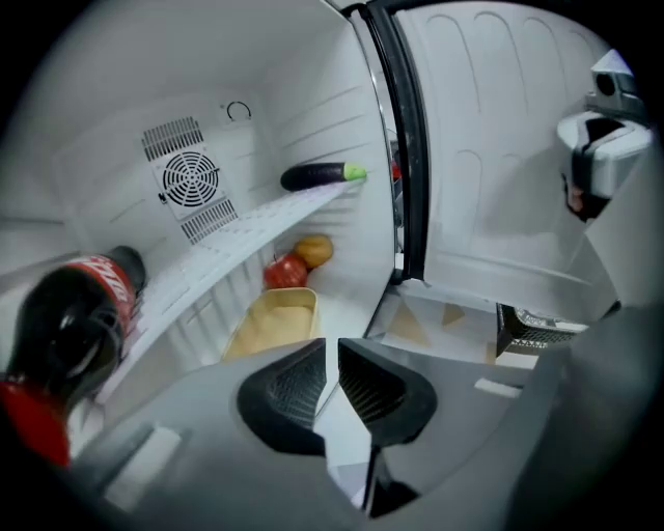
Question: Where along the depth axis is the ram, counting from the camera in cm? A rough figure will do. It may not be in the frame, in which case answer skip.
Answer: skip

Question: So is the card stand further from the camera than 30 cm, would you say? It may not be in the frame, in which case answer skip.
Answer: skip

Question: Give the pixel coordinates of the yellow container. It may not be in the frame, in which case answer skip.
Answer: (276,322)

Question: Which one is less deep in the scene, the spot at (278,189) or the spot at (219,255)?
Answer: Pretty sure it's the spot at (219,255).

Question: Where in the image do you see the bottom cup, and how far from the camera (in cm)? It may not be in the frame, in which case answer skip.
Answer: skip

